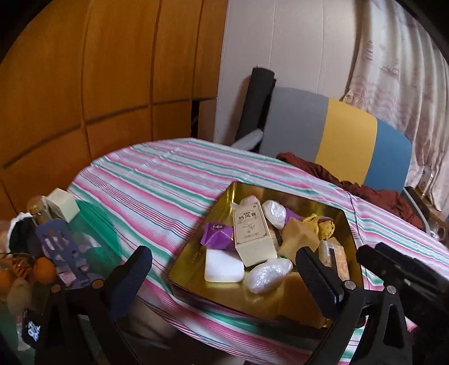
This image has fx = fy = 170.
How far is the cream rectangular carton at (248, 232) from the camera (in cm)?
24.6
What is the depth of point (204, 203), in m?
0.395
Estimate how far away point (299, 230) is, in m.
0.241
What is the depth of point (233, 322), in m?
0.184
